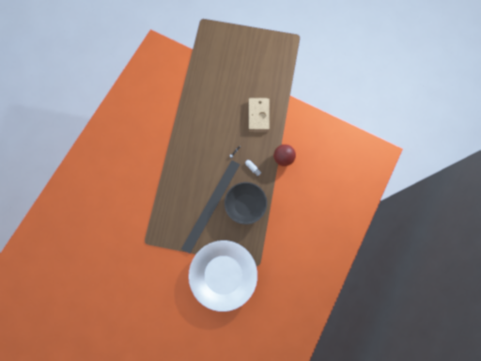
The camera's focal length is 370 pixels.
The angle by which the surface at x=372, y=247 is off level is 90°.
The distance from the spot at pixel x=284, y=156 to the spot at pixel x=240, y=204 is 16.2 cm.
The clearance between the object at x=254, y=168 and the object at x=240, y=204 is 3.4 cm.
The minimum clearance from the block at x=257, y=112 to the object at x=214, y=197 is 9.1 cm.
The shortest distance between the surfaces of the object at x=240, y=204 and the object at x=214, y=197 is 2.3 cm.
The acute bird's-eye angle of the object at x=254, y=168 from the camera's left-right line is 48°.
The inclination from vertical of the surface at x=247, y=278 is 61°.
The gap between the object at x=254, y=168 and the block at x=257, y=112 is 8.1 cm.
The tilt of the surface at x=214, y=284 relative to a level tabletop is 0°.
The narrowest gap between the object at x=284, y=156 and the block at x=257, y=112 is 5.5 cm.
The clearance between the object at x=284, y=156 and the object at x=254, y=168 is 4.6 cm.
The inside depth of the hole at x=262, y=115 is 0.9 cm.
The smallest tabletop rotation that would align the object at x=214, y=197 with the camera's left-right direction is 62°.
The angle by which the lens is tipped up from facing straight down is 14°.
